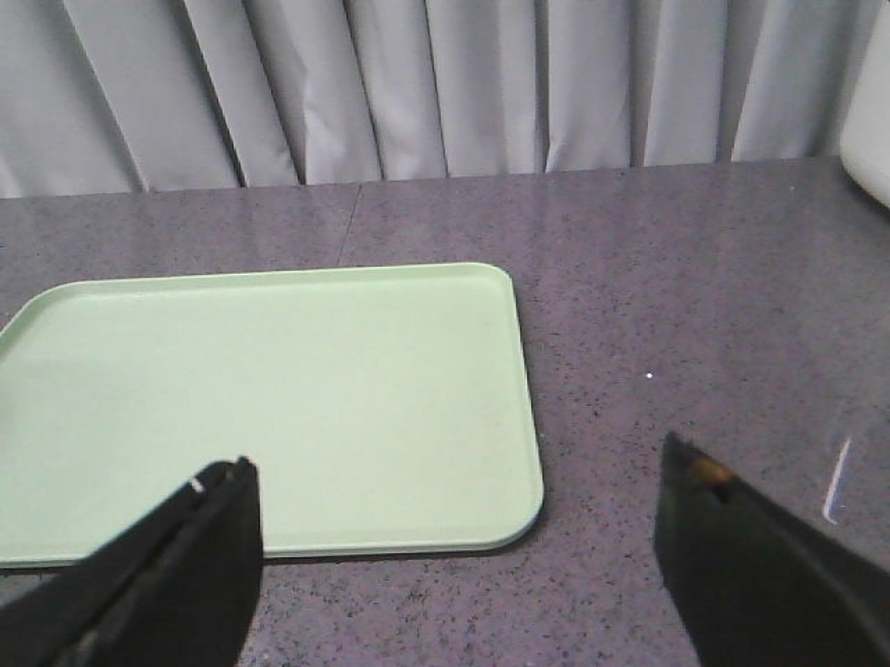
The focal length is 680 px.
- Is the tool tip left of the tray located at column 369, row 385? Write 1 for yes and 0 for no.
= 0
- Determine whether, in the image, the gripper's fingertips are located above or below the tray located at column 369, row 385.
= below
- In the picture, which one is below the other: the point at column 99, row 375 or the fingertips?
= the fingertips
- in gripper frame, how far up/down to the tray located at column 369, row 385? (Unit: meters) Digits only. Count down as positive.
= 0.127
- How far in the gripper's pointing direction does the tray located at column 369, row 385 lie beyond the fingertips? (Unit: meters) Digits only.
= 0.303
